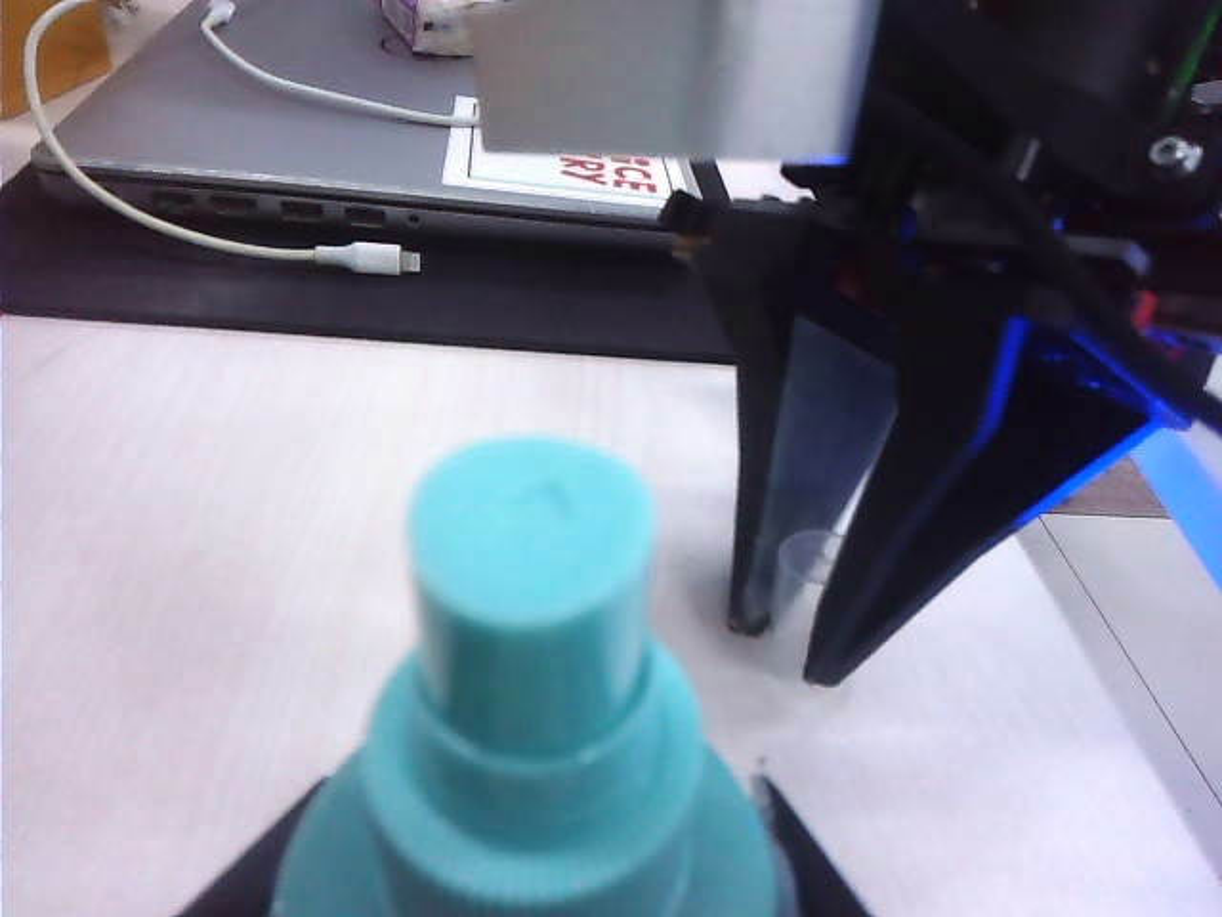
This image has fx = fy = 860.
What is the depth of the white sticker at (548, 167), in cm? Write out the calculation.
Real size ~ 8.9 cm
Endpoints: (447, 155), (686, 184)
Size in pixels = sqrt((686 - 447)**2 + (184 - 155)**2) = 241 px
Depth = focal length * real size / size in pixels = 860 * 8.9 / 241 = 31.8 cm
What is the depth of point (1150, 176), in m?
0.125
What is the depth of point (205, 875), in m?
0.139
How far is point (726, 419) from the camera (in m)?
0.255
